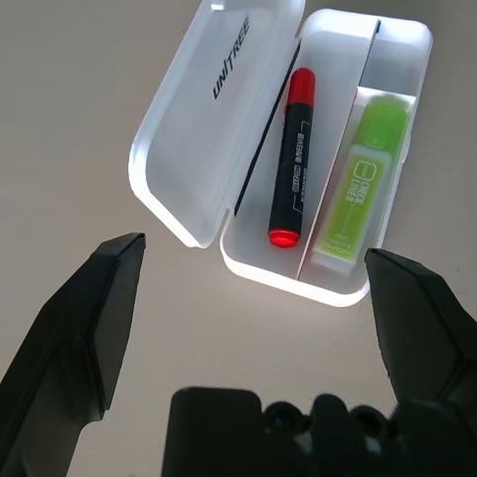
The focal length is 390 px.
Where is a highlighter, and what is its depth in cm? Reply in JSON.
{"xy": [372, 159], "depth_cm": 22.6}
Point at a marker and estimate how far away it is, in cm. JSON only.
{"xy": [285, 218], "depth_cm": 21.9}
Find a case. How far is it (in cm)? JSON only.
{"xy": [204, 153], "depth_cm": 19.5}
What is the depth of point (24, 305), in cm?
24.3
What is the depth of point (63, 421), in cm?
7.5
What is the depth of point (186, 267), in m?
0.233
